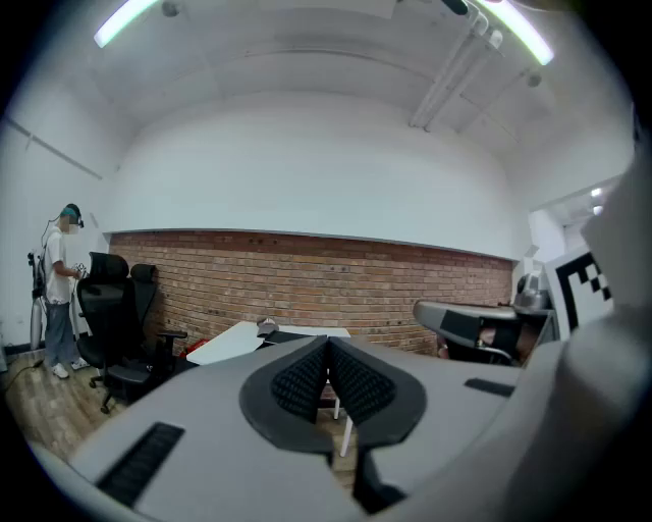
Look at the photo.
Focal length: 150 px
Query: What depth would a depth sensor at the camera report for point [334, 332] (centimetres)?
Result: 103.7 centimetres
Query: i need the depth for point [360, 271]
Answer in centimetres.
Result: 117.9 centimetres
Query: What's the distance to point [225, 208] from the camera position (centimetres)?
Result: 100.9 centimetres
Query: Tell me the distance between the camera and point [385, 185]. Answer in centimetres.
Result: 111.4 centimetres
Query: I'd like the distance from the camera to point [414, 195]. Answer in centimetres.
Result: 112.8 centimetres
Query: what's the real distance point [385, 185] to point [225, 208]
Answer in centimetres.
Result: 125.6 centimetres
